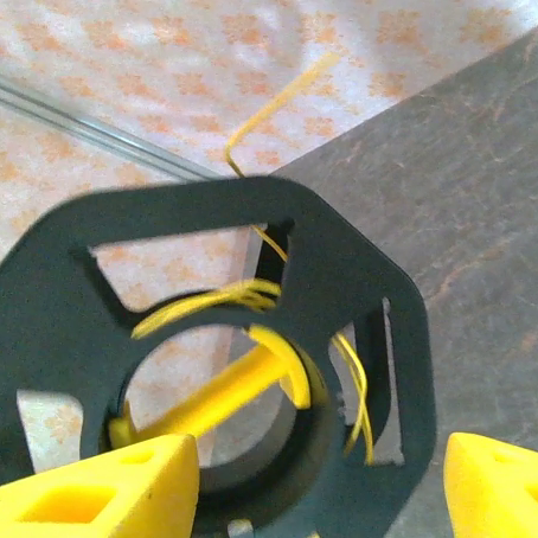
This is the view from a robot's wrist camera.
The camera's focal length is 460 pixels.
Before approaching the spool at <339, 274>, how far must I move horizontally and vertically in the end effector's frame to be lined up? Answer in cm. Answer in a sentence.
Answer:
Move the gripper 1.0 cm right and 3.3 cm down.
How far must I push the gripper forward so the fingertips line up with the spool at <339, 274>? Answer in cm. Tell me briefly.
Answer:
15.5 cm in the pointing direction.
